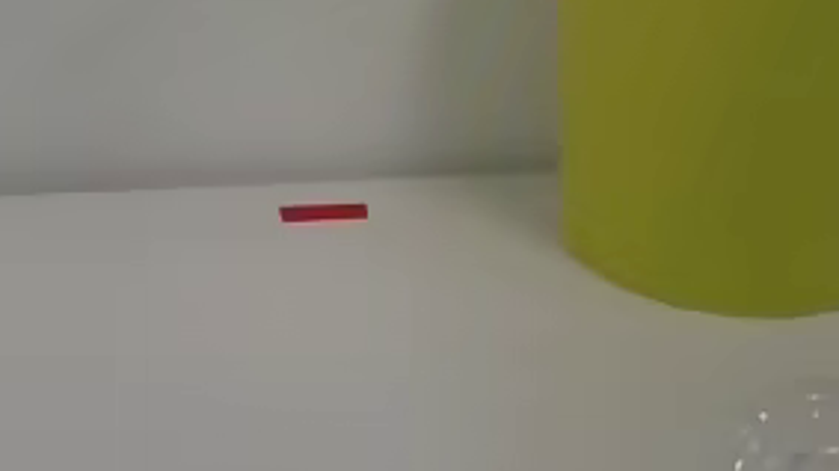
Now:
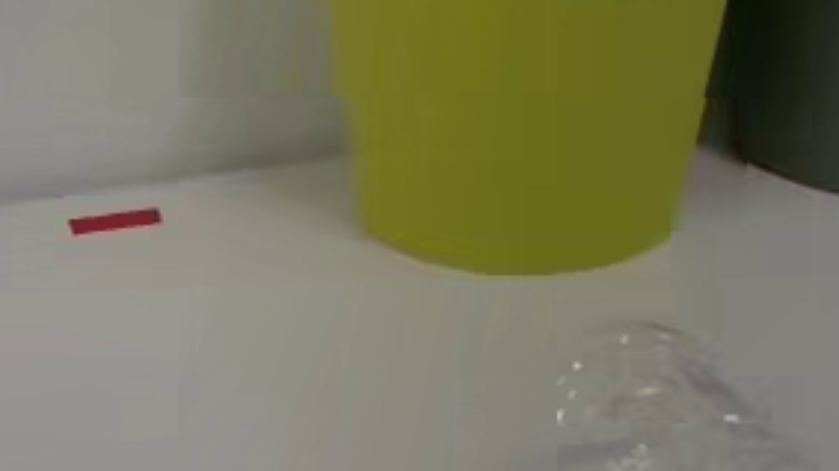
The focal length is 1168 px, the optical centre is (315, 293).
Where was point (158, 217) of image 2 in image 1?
[364, 212]
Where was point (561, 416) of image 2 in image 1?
[740, 466]
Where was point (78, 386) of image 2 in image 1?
[275, 370]
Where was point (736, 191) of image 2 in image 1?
out of view
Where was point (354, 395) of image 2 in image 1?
[536, 413]
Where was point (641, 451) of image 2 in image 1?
out of view
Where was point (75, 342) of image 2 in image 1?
[277, 327]
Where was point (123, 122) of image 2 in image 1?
[343, 119]
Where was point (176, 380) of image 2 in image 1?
[367, 376]
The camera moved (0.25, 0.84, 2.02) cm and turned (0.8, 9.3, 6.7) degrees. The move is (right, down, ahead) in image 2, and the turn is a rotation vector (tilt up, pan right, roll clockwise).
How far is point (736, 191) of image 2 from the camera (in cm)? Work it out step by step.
Match in image 1: out of view, so can't triangulate
Depth ≈ 59.7 cm
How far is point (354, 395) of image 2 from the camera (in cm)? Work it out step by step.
Match in image 1: (536, 413)
Lens distortion: small
With the camera's turn undone = (536, 413) rotated by (-0.8, -9.3, -6.7) degrees = (358, 412)
Parallax in y = 412 − 395 = 17 px
Pixels from centre = 412 − 293 = 119 px
Depth = (focal length × move down − pixels from centre × move ahead) / parallax = (1168 × 0.84 − 119 × 2.02) / 17 = (981.12 − 240.38) / 17 = 740.74 / 17 = 43.6 cm
